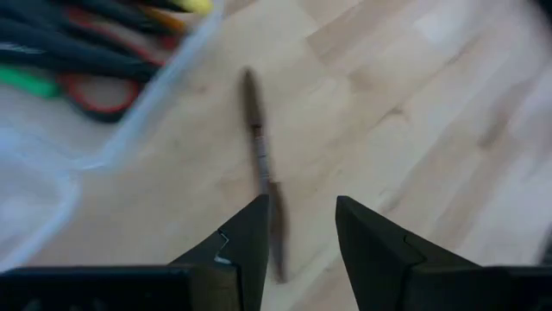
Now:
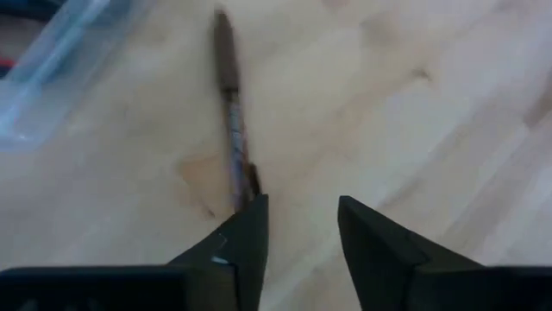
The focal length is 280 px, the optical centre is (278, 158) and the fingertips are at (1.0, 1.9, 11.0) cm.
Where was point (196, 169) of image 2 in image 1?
[232, 186]
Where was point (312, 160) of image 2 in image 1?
[320, 178]
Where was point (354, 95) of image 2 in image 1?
[347, 128]
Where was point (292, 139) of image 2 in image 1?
[304, 163]
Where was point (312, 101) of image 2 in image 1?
[317, 133]
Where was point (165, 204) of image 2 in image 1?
[209, 214]
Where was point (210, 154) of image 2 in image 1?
[242, 175]
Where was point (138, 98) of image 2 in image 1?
[188, 133]
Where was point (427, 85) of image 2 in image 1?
[402, 120]
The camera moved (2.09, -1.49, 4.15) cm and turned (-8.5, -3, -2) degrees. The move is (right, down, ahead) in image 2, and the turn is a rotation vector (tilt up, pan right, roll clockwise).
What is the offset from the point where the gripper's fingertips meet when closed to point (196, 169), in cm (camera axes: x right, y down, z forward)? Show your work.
Match in image 1: (232, 186)
Lens distortion: small
Without the rotation = (232, 186) rotated by (8.5, 3, 2) degrees = (247, 143)
Parallax in x = 247 - 196 = 51 px
Pixels from centre = 247 - 278 = -31 px
Depth = (focal length * move right - pixels from centre * move ahead) / parallax = (280 * 2.09 - (-31) * 4.15) / 51 = (585.2 - (-128.65)) / 51 = 713.85 / 51 = 14.0 cm
Right of the camera = (x - centre x) * depth / focal length = (196 - 278) * 14.0 / 280 = -4.1 cm
Down from the camera = (y - centre y) * depth / focal length = (169 - 158) * 14.0 / 280 = 0.6 cm
From the fingertips = (right, down, depth) - fingertips = (-4.1, 0.6, 14.0) - (1.0, 1.9, 11.0) = (-5.1, -1.3, 3.0) cm
Is that point where the fingertips would close? no
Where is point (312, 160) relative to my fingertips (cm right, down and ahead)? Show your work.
Match in image 1: (320, 178)
Lens distortion: small
Without the rotation = (320, 178) rotated by (8.5, 3, 2) degrees = (335, 138)
Parallax in x = 335 - 312 = 23 px
Pixels from centre = 335 - 278 = 57 px
Depth = (focal length * move right - pixels from centre * move ahead) / parallax = (280 * 2.09 - 57 * 4.15) / 23 = (585.2 - 236.55) / 23 = 348.65 / 23 = 15.2 cm
Right of the camera = (x - centre x) * depth / focal length = (312 - 278) * 15.2 / 280 = 1.8 cm
Down from the camera = (y - centre y) * depth / focal length = (160 - 158) * 15.2 / 280 = 0.1 cm
From the fingertips = (right, down, depth) - fingertips = (1.8, 0.1, 15.2) - (1.0, 1.9, 11.0) = (0.8, -1.8, 4.2) cm
Is that point where the fingertips would close? no
